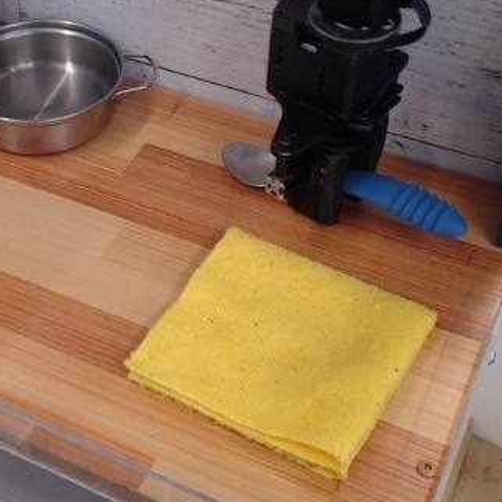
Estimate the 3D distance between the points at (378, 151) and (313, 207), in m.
0.043
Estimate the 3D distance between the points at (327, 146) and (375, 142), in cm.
3.7
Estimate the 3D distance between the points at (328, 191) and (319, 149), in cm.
2.3
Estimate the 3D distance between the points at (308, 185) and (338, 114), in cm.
4.7
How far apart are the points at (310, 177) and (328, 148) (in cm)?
1.8
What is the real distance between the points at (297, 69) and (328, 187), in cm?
5.8
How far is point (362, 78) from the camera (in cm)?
42.8
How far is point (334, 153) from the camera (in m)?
0.444
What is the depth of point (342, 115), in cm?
43.6
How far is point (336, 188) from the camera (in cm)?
46.0
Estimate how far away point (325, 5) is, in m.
0.411
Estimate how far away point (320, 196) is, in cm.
45.7
